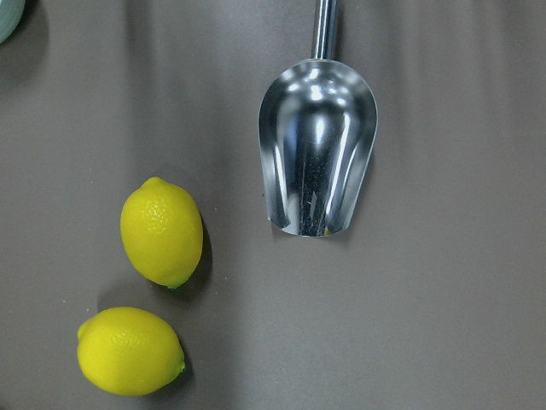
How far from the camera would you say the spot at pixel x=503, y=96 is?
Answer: The spot at pixel x=503, y=96 is at a depth of 35.5 centimeters.
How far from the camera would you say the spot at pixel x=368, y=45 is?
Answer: The spot at pixel x=368, y=45 is at a depth of 36.2 centimeters.
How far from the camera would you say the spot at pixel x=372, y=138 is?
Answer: The spot at pixel x=372, y=138 is at a depth of 33.3 centimeters.
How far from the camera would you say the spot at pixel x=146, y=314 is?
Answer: The spot at pixel x=146, y=314 is at a depth of 34.0 centimeters.
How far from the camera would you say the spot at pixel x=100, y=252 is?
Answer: The spot at pixel x=100, y=252 is at a depth of 37.6 centimeters.
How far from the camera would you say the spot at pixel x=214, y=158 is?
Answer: The spot at pixel x=214, y=158 is at a depth of 37.1 centimeters.
